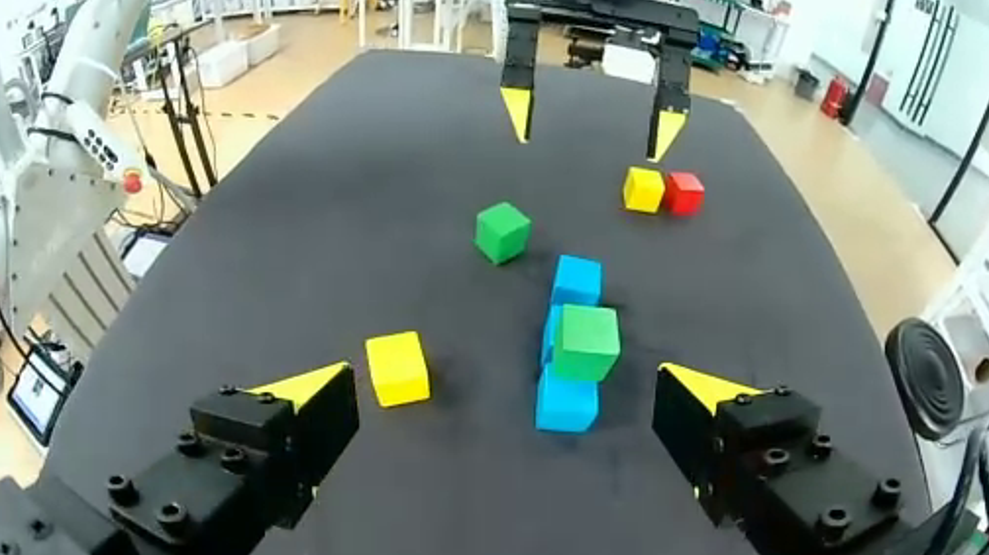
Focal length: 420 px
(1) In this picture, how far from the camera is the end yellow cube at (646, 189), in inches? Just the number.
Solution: 14.8
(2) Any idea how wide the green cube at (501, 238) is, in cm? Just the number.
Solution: 4.4
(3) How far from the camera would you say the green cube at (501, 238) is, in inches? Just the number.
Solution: 11.8
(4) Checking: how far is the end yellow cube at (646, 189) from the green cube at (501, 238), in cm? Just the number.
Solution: 15.9
